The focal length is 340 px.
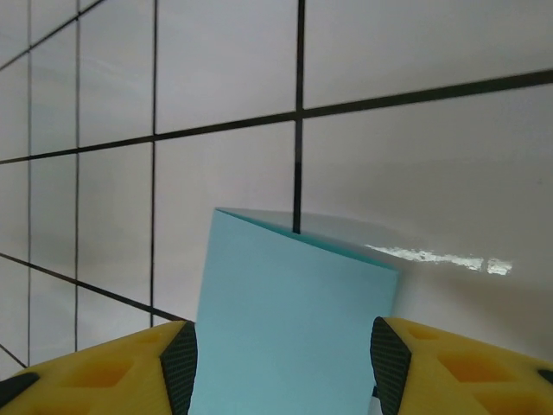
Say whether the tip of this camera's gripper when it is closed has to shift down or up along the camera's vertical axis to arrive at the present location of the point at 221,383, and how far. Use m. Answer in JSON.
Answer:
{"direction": "down", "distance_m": 0.049}

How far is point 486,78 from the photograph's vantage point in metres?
0.10

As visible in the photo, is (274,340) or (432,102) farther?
(274,340)

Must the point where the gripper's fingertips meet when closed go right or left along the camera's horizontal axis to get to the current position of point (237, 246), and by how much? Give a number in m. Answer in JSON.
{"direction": "left", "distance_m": 0.020}

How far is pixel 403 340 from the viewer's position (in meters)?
0.07

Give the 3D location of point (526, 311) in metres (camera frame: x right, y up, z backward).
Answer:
(0.068, -0.027, -0.092)

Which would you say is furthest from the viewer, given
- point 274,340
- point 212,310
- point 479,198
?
point 212,310

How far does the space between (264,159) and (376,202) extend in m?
0.05

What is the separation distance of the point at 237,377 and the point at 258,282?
4.8 cm

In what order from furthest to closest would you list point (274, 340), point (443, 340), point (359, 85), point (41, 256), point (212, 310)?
point (41, 256) > point (212, 310) > point (274, 340) > point (359, 85) > point (443, 340)

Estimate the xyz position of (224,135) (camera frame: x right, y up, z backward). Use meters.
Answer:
(-0.025, 0.036, -0.162)

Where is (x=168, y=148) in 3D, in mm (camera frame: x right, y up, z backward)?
(-60, 35, -188)

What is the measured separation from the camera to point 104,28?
0.23m

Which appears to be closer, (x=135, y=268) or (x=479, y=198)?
(x=479, y=198)

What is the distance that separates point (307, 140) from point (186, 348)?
8.6 cm

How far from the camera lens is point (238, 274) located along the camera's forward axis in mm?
157

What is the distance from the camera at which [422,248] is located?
0.356 feet

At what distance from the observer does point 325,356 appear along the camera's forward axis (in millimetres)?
130

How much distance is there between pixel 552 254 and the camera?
89 mm

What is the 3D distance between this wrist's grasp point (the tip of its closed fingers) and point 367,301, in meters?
0.04

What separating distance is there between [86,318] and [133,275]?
7.5 centimetres

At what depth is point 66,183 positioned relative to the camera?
268 millimetres

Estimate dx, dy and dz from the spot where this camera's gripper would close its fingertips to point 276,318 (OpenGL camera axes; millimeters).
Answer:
(-2, -11, -51)

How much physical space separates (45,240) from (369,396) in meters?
0.29

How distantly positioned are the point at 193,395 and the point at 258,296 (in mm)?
74

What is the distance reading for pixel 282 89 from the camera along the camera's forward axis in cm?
14.1

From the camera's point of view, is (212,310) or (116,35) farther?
(116,35)
